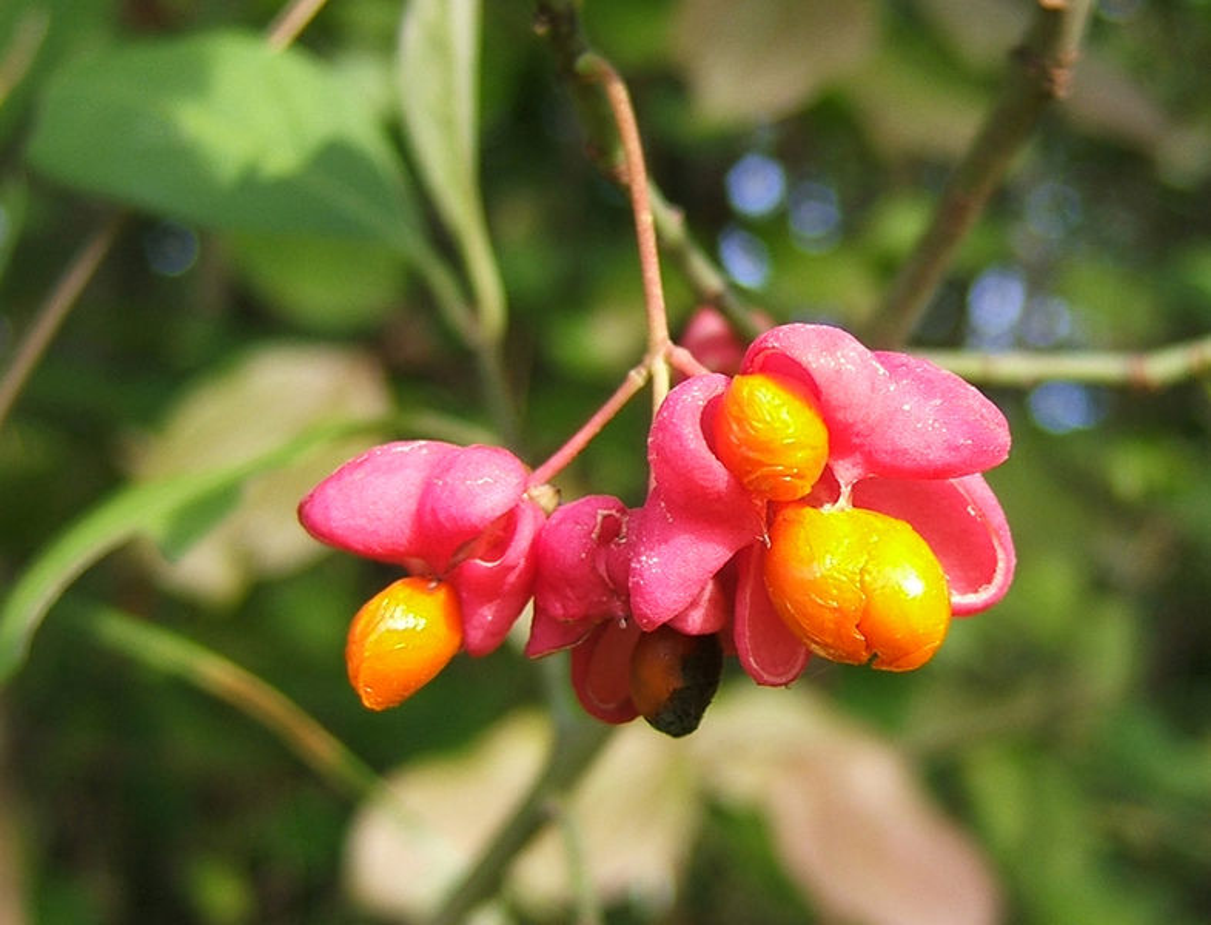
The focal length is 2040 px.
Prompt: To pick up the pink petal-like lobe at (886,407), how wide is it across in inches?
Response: I'd estimate 0.2 inches.

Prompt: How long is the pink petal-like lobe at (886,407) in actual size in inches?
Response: Somewhere around 0.4 inches.

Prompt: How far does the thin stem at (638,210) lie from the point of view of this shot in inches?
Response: 3.2 inches from the camera.

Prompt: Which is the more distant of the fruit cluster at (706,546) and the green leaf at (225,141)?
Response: I think the green leaf.

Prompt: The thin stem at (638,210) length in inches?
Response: It measures roughly 0.5 inches.

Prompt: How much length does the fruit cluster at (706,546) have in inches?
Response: Best guess, 1.0 inches.

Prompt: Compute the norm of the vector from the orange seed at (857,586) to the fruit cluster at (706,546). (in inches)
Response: Approximately 0.2 inches.

